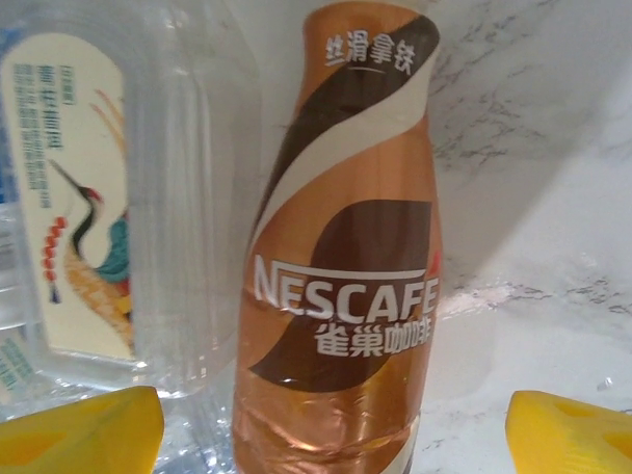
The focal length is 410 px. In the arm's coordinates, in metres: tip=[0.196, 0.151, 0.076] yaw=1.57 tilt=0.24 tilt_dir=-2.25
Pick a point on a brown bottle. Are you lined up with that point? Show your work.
Brown bottle: at (343, 292)
Spot straight below the gripper: (339, 396)
Gap right in the picture ≈ 0.001 m
Gap up in the picture ≈ 0.025 m
Picture right, in the arm's axes = (cos(yaw), sin(yaw)) = (cos(1.57), sin(1.57)) = (0.001, 1.000)
Picture up, in the arm's axes = (-sin(yaw), cos(yaw)) = (-1.000, 0.001)
Move = gap right × picture right + gap up × picture up = 0.001 × (0.001, 1.000) + 0.025 × (-1.000, 0.001) = (-0.025, 0.001) m
New position = tip + move = (0.196, 0.151) + (-0.025, 0.001) = (0.171, 0.152) m
Distance to move = √((-0.025)² + 0.001²) = 0.025 m
Lined up (within 0.02 m)? 0.025 ≥ 0.02, so no
